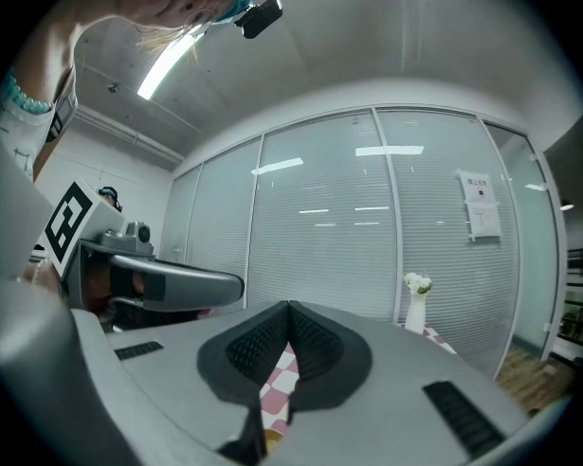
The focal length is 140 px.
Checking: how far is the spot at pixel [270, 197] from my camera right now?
1165 millimeters

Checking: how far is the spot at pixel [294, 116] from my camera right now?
1210 millimeters

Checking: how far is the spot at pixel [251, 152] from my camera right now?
1374 millimeters

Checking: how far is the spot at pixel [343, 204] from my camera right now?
912 millimeters

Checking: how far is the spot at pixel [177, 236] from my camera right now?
1747 millimeters

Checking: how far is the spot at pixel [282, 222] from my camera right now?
1081 millimeters

